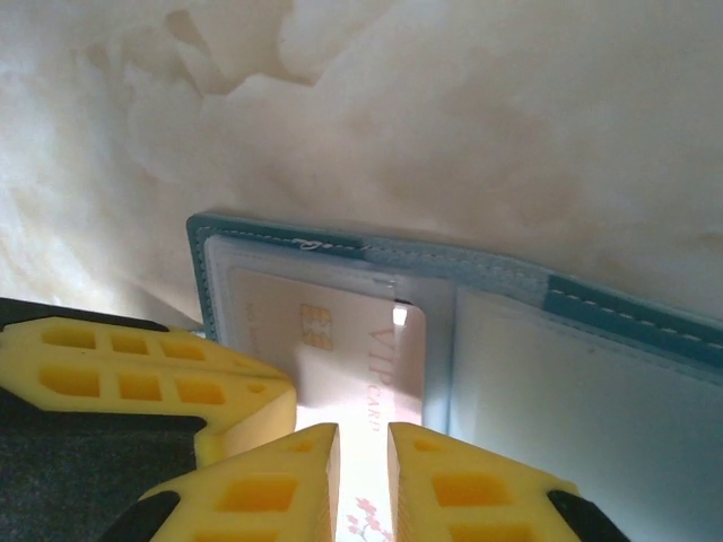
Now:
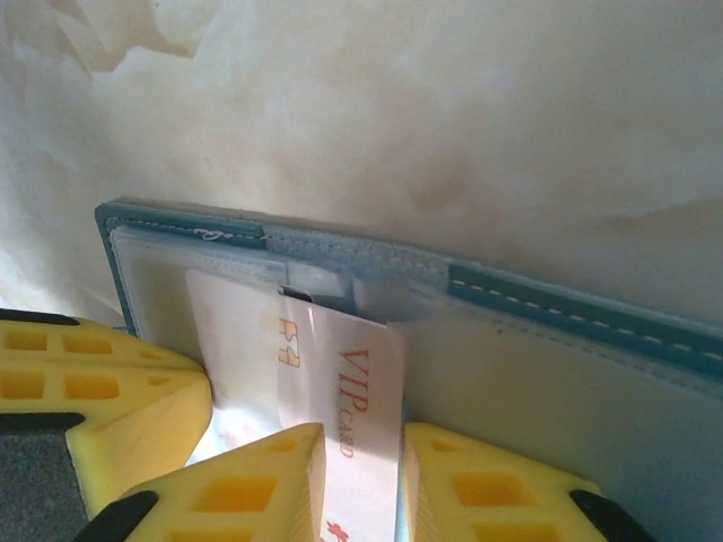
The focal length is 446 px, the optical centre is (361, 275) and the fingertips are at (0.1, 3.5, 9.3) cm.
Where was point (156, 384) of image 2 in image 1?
[255, 392]
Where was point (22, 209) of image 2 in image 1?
[101, 214]
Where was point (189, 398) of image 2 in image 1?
[284, 405]
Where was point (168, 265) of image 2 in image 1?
[264, 272]
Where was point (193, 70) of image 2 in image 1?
[312, 97]
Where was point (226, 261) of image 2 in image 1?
[322, 269]
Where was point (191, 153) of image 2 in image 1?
[298, 170]
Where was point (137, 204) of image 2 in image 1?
[234, 216]
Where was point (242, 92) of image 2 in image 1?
[359, 118]
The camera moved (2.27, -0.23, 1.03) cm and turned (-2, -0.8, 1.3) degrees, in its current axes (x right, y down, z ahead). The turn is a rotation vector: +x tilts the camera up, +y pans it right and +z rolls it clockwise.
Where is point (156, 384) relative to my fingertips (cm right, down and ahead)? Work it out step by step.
Match in image 1: (255, 392)
Lens distortion: small
With the camera's turn undone = (255, 392) rotated by (2, 0.8, -1.3) degrees = (265, 377)
Shift in x = 265 − 156 = 109 px
Pixels from centre = 265 − 361 = -96 px
Depth = (focal length × move right − pixels from centre × move ahead) / shift = (446 × 2.27 − (-96) × 1.03) / 109 = (1012.42 − (-98.88)) / 109 = 1111.3 / 109 = 10.2 cm
Right of the camera = (x − centre x) × depth / focal length = (156 − 361) × 10.2 / 446 = -4.7 cm
Down from the camera = (y − centre y) × depth / focal length = (384 − 275) × 10.2 / 446 = 2.5 cm
From the fingertips = (right, down, depth) − fingertips = (-4.7, 2.5, 10.2) − (0.1, 3.5, 9.3) = (-4.8, -1.0, 0.9) cm
Between the fingers? maybe
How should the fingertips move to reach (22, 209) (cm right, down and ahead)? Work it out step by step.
Match in image 1: (101, 214)
Lens distortion: small
With the camera's turn undone = (101, 214) rotated by (2, 0.8, -1.3) degrees = (106, 204)
Shift in x = 106 − 22 = 84 px
Pixels from centre = 106 − 361 = -255 px
Depth = (focal length × move right − pixels from centre × move ahead) / shift = (446 × 2.27 − (-255) × 1.03) / 84 = (1012.42 − (-262.65)) / 84 = 1275.07 / 84 = 15.2 cm
Right of the camera ≈ -11.8 cm
Down from the camera ≈ -2.3 cm
From the fingertips = (right, down, depth) − fingertips = (-11.8, -2.3, 15.2) − (0.1, 3.5, 9.3) = (-11.9, -5.8, 5.9) cm
Between the fingers? no
